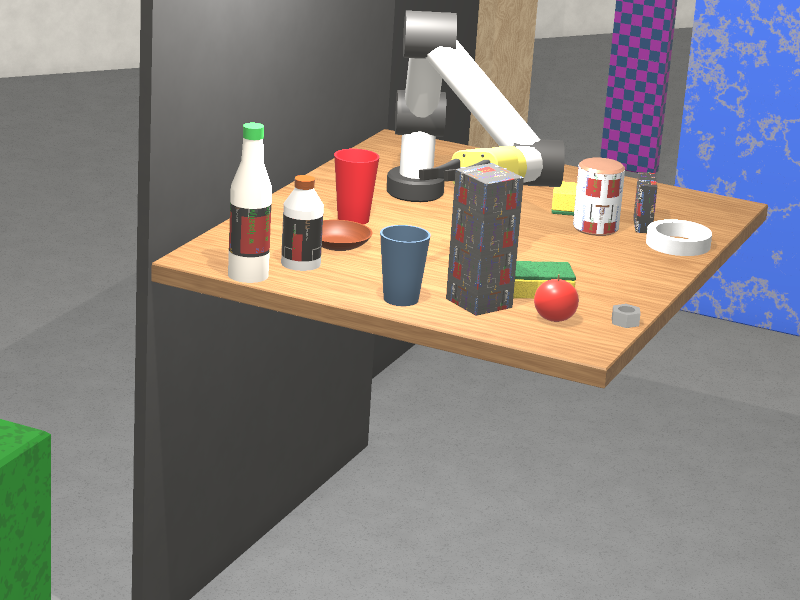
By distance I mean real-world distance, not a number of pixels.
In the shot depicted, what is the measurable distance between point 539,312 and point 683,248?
39.5cm

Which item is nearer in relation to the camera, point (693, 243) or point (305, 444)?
point (693, 243)

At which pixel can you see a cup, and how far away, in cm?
[355,183], 330.0 cm

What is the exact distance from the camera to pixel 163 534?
3349 millimetres

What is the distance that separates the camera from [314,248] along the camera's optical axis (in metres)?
3.13

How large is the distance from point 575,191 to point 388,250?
546 mm

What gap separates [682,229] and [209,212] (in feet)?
2.49

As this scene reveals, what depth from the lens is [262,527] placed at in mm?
3696

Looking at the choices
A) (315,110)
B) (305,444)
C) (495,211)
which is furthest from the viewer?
(305,444)

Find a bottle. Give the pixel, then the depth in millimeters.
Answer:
[250, 212], 3036 millimeters

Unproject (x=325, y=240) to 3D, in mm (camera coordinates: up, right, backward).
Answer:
(92, -115, -3251)

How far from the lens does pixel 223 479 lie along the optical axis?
3.51 meters

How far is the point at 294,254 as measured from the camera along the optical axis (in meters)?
3.13

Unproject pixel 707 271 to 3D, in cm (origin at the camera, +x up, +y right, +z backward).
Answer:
(4.4, 47.8, -326.6)

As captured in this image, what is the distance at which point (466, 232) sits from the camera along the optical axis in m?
3.00

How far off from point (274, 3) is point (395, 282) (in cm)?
56.9

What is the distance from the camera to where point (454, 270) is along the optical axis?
3.03 m

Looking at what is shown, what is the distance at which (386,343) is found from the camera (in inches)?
172.68

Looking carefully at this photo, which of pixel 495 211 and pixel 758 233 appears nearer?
pixel 495 211
